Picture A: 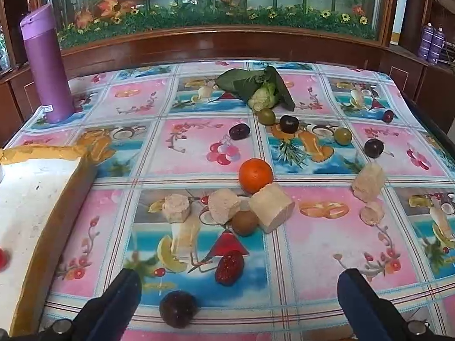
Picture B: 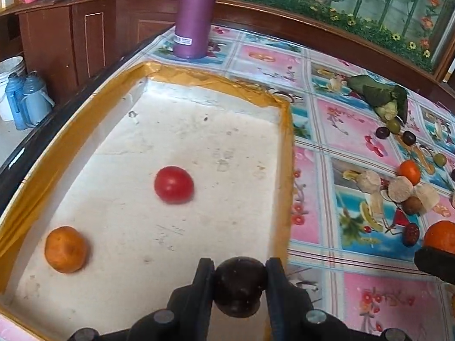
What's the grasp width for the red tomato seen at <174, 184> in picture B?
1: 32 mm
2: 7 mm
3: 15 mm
1: 32 mm
